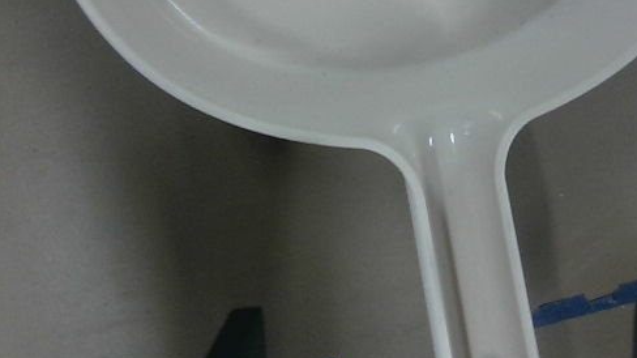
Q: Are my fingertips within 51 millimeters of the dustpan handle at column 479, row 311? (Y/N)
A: Y
